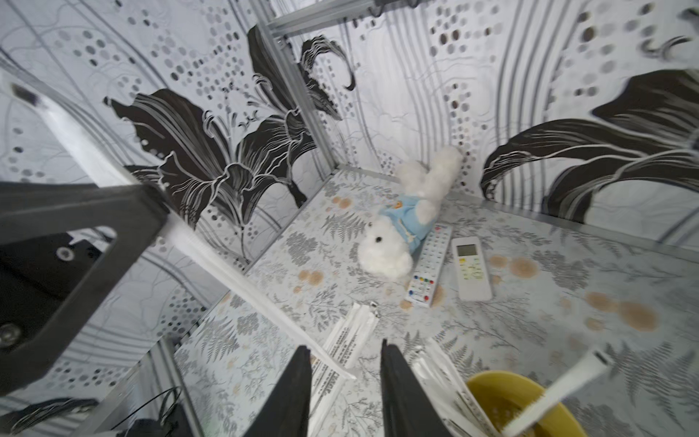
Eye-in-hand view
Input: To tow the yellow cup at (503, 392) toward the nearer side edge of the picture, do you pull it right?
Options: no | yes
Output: yes
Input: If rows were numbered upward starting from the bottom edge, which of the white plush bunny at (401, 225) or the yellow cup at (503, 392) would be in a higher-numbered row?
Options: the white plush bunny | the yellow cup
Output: the white plush bunny
